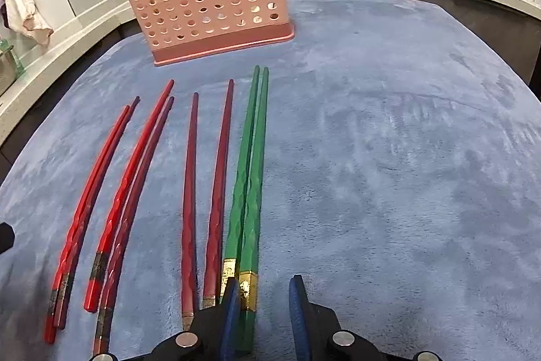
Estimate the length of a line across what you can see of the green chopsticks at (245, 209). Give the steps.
Actual size ~ 1.7 cm
Opposite edges: (231, 209), (260, 210)
Apparent size = sqrt((260 - 231)**2 + (210 - 209)**2) = 29 px
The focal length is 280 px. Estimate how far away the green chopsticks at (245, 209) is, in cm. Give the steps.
Distance from the camera = focal length * actual size / apparent size = 280 * 1.7 / 29 = 16.4 cm
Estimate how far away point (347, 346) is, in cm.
7.2
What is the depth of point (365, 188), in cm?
15.2
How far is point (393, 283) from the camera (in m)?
0.121
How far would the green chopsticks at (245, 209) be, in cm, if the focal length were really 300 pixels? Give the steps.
Distance from the camera = focal length * actual size / apparent size = 300 * 1.7 / 29 = 17.6 cm
